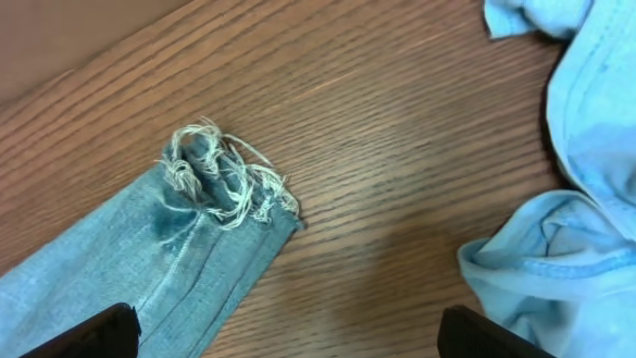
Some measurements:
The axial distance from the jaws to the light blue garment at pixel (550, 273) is 3.9cm.
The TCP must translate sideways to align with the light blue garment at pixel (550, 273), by 10.1cm right.
